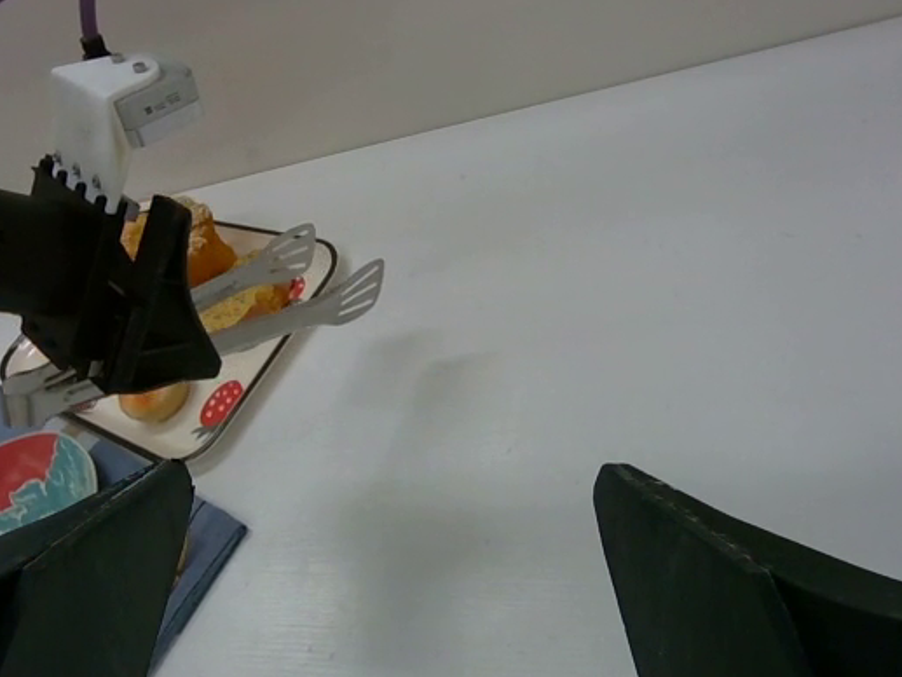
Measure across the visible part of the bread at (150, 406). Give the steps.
Physical span ≈ 5.6 cm
Opposite edges: (124, 412), (187, 398)
Span in pixels = √((187 − 124)² + (412 − 398)²) = 65 px
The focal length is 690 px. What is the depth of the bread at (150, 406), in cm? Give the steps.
Depth = focal length × physical span / span in pixels = 690 × 5.6 / 65 = 59.4 cm
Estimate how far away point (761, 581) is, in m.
0.08
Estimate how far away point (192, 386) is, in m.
0.65
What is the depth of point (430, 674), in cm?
42.1
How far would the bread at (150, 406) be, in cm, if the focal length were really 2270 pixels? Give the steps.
Depth = focal length × physical span / span in pixels = 2270 × 5.6 / 65 = 195.6 cm
